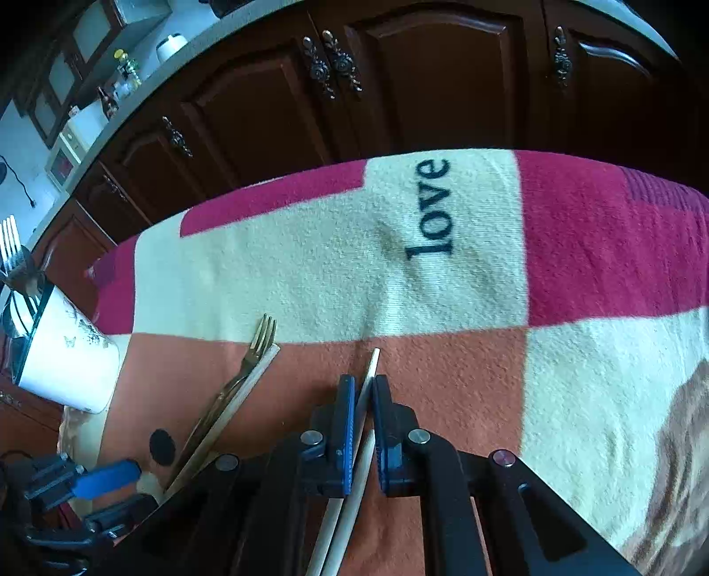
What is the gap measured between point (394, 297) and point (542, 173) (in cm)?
11.0

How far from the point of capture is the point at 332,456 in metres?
0.073

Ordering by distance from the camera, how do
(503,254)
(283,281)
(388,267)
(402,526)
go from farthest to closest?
1. (283,281)
2. (388,267)
3. (503,254)
4. (402,526)

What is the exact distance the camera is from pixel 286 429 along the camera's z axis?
0.133 meters

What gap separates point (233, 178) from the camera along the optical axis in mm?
596

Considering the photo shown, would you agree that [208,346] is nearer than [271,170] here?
Yes

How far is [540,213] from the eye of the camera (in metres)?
0.110

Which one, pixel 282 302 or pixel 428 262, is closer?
pixel 428 262

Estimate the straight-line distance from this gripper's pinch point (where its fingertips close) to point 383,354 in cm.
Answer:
2.2

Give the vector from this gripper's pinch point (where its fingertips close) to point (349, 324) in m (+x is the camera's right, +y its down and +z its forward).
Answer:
(-0.005, -0.031, 0.018)

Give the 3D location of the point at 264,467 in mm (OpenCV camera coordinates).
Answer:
(-27, 45, 68)

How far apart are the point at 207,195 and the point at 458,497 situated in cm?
84.8

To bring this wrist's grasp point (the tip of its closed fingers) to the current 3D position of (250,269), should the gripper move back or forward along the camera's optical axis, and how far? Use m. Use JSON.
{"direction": "forward", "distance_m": 0.041}

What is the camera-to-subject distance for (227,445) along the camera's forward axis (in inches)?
5.38

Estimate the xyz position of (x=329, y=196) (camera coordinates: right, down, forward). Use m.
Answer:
(-0.016, -0.069, 0.147)

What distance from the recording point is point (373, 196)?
0.138 meters

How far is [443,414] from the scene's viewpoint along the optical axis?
11.5 cm

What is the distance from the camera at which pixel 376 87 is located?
1.215ft

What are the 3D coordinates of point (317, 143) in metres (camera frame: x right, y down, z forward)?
(-0.086, -0.368, 0.498)

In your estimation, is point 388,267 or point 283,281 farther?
point 283,281

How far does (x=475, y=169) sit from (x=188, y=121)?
2.212 feet

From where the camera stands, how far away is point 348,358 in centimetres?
14.2

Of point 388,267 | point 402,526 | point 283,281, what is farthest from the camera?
point 283,281

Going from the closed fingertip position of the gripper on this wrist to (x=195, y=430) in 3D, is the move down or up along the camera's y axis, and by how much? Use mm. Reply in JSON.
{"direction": "down", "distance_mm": 39}

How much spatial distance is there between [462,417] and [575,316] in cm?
7.7

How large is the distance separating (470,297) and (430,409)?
5.7 centimetres

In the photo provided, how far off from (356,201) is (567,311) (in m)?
0.126
